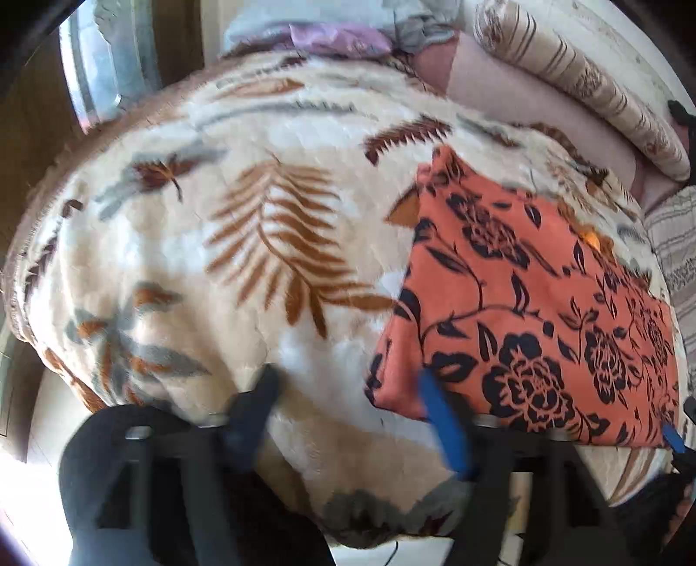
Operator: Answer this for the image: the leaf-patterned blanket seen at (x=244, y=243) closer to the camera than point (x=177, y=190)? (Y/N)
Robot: Y
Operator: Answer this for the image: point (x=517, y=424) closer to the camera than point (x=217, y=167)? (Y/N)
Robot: Y
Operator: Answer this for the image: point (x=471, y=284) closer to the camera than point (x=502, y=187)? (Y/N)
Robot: Y
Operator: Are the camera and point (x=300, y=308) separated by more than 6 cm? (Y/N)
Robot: Y
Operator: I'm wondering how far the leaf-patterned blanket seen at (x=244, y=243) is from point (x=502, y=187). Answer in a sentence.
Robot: The direct distance between point (x=502, y=187) and the leaf-patterned blanket seen at (x=244, y=243) works out to 24.0 cm.
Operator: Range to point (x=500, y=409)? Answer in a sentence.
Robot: As far as I can tell, point (x=500, y=409) is 11.1 cm from the camera.
